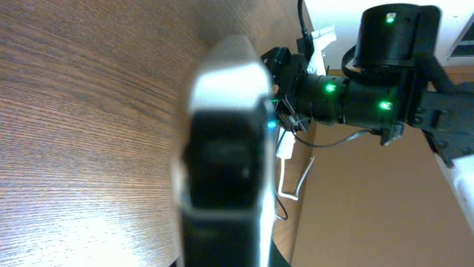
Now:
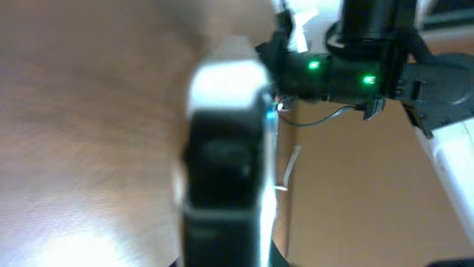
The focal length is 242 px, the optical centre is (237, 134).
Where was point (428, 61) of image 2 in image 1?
moved
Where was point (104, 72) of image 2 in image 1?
[145, 62]
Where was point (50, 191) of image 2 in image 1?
[86, 172]
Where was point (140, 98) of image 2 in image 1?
[174, 91]
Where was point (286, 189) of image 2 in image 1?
[297, 199]
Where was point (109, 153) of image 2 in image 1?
[141, 142]
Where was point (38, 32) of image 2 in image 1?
[92, 18]
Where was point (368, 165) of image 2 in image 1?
[384, 183]
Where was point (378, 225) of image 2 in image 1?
[388, 245]
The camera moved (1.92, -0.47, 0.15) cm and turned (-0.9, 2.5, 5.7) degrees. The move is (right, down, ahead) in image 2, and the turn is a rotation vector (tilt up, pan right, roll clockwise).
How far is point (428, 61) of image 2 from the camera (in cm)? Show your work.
Match in image 1: it moved, so can't triangulate
Depth ≈ 22.1 cm
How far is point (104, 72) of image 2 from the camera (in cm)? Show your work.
Match in image 1: (145, 62)
Lens distortion: small
Corrected for the turn = (145, 62) rotated by (0.9, -2.5, -5.7) degrees = (125, 67)
Parallax in x = 125 - 104 = 21 px
Pixels from centre = 125 - 237 = -112 px
Depth = (focal length · move right - pixels from centre · move ahead) / parallax = (242 · 1.92 - (-112) · 0.15) / 21 = (464.64 - (-16.8)) / 21 = 481.44 / 21 = 22.9 cm
